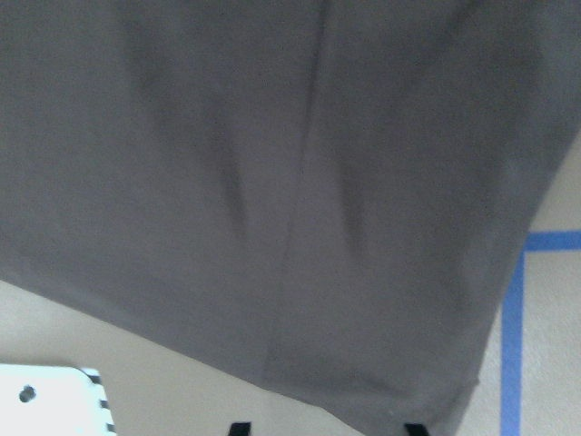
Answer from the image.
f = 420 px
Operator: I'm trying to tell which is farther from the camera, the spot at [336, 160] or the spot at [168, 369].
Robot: I'd go with the spot at [168, 369].
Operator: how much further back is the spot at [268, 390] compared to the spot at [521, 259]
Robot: About 0.048 meters further away.
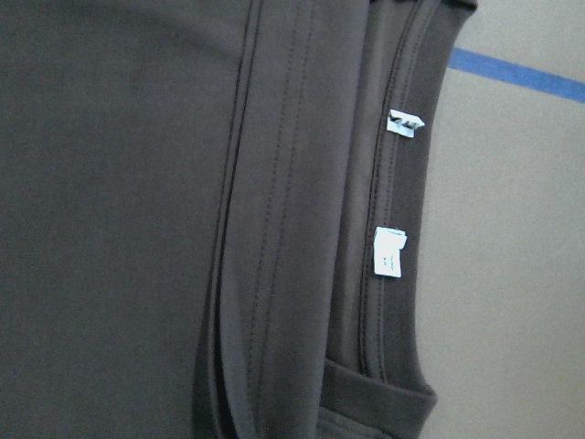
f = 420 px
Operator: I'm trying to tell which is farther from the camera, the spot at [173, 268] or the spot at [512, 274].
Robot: I'd go with the spot at [512, 274].
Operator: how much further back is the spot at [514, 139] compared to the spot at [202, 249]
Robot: About 0.035 meters further away.
